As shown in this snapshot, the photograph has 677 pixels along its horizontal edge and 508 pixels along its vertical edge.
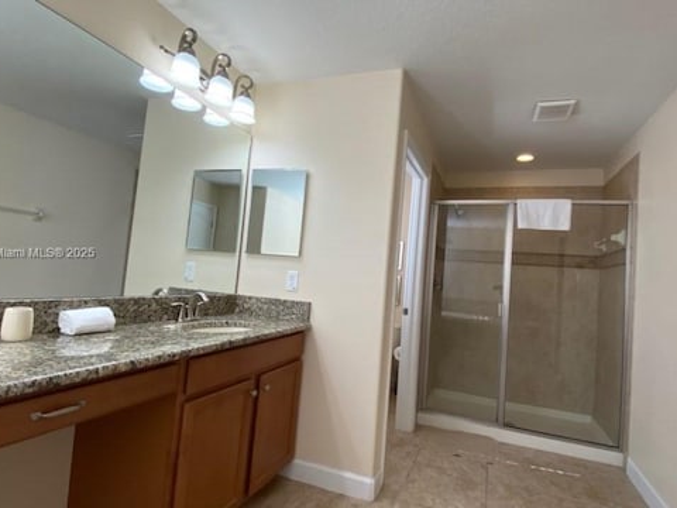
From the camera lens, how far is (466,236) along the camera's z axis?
11.8 feet

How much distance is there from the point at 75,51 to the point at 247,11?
72 centimetres

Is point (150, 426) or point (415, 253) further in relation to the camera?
point (415, 253)

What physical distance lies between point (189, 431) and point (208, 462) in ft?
0.62

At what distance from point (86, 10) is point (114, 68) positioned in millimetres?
211

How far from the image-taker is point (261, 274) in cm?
231

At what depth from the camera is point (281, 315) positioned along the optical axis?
222 cm

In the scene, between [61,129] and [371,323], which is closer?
[61,129]

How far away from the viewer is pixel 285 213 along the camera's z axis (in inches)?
90.3

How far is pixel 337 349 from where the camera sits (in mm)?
2098

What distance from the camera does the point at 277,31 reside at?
187 centimetres

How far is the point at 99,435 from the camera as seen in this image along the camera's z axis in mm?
1477

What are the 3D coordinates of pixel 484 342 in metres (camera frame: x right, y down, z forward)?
(1.40, 0.84, 3.53)

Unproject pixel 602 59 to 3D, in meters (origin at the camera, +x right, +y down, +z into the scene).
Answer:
(1.32, -0.96, 1.80)

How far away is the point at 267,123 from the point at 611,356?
10.3 feet

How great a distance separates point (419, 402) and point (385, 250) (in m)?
1.78

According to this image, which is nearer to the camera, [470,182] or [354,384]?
[354,384]

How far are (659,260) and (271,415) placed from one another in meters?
2.35

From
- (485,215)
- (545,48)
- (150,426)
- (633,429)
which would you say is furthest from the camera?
(485,215)

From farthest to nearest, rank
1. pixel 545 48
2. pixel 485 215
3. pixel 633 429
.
pixel 485 215
pixel 633 429
pixel 545 48

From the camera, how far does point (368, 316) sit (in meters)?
2.04

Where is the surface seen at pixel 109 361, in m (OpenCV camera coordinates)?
(-0.65, 0.31, 1.13)

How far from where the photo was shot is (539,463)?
2.47 metres
